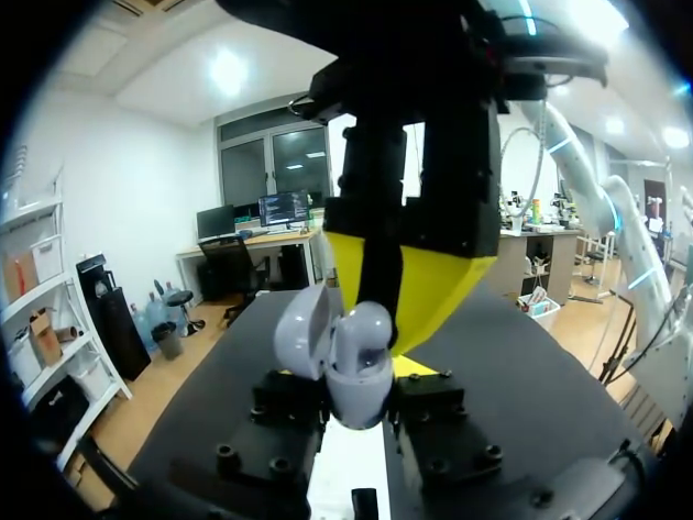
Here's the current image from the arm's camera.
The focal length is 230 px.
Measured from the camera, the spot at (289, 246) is 224.5 centimetres away.
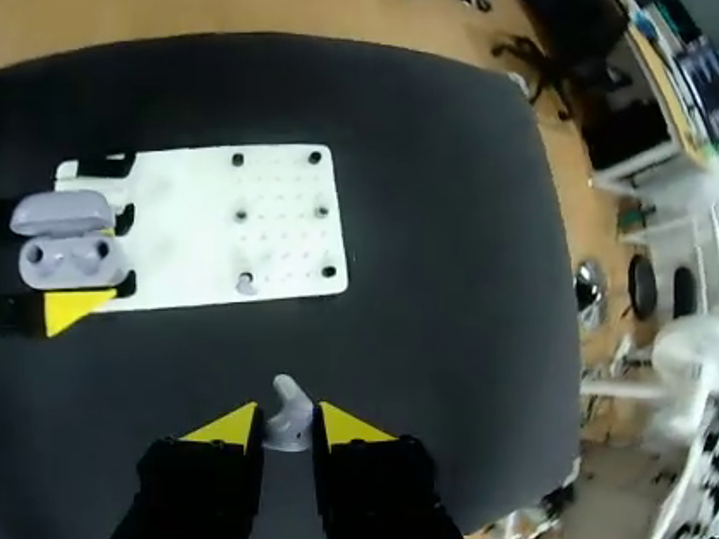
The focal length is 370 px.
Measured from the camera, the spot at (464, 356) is 40.2 centimetres away.
